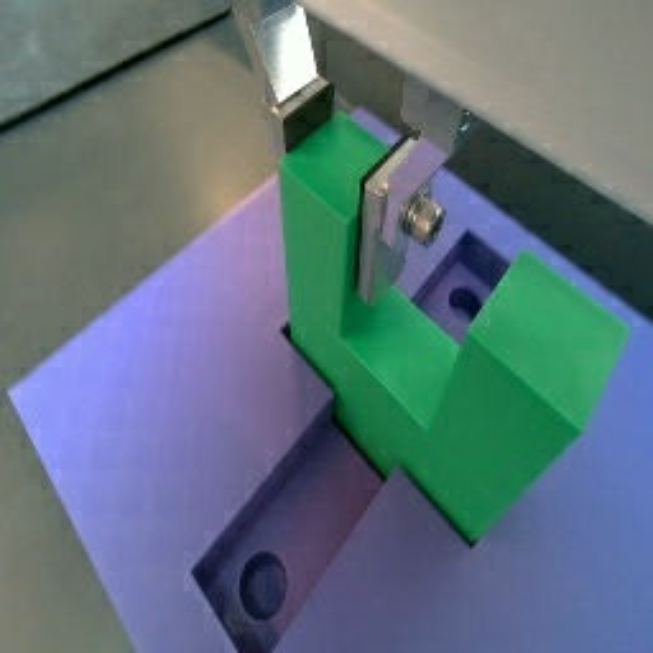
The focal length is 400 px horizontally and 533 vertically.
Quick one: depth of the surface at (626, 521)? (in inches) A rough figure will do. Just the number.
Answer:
6
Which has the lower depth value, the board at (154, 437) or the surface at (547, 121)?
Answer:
surface at (547, 121)
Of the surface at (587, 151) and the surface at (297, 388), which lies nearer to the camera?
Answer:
surface at (587, 151)
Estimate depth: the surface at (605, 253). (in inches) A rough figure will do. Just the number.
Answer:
10
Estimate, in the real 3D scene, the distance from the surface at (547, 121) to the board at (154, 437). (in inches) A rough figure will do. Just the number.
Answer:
6
